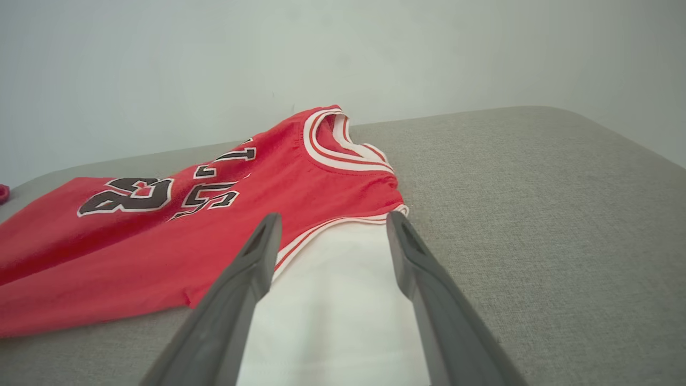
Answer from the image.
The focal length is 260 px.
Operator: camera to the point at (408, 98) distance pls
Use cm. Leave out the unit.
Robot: 57
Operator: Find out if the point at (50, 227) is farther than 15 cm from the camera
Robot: yes
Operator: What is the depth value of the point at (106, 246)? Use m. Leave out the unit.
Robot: 0.22
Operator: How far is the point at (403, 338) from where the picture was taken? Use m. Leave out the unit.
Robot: 0.15
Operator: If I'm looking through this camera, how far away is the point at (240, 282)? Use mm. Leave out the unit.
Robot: 78
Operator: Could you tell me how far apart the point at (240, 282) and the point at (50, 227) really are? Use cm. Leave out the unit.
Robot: 26
